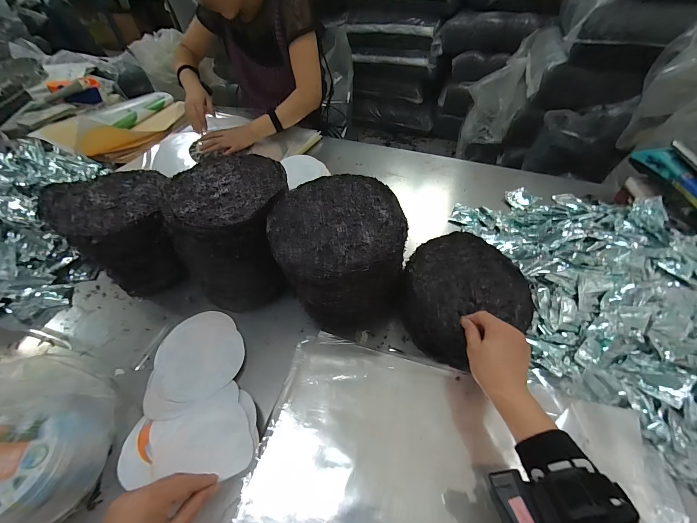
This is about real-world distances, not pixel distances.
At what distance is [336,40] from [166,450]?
2332mm

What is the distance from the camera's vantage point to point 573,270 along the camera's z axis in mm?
524

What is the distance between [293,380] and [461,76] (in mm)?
2379

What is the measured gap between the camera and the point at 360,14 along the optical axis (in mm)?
2088

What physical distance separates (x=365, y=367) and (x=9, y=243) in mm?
841

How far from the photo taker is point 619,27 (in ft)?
3.59

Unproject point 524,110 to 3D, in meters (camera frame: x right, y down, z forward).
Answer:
(0.859, -0.736, 1.460)

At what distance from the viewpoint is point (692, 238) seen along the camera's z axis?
531 mm

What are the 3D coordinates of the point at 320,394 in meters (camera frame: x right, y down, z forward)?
(-0.042, 0.203, 0.455)

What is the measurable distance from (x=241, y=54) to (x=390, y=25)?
1.61 m

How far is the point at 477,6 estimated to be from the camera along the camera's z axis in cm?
197.1

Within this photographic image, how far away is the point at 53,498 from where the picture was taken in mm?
373

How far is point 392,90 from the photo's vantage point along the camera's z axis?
2334mm

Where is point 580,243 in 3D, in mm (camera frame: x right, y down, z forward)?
(437, -34, 564)

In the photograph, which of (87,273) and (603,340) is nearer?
(603,340)

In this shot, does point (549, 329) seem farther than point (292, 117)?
No

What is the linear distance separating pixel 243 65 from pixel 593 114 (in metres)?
1.42

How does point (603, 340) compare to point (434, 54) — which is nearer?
point (603, 340)

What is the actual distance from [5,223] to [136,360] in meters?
0.49

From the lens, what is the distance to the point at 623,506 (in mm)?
260

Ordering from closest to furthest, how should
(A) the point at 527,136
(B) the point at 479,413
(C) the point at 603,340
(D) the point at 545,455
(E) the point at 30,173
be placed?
(D) the point at 545,455 < (B) the point at 479,413 < (C) the point at 603,340 < (E) the point at 30,173 < (A) the point at 527,136

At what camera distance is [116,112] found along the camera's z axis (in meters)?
1.12

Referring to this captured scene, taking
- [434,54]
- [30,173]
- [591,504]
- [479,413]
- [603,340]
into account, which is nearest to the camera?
[591,504]
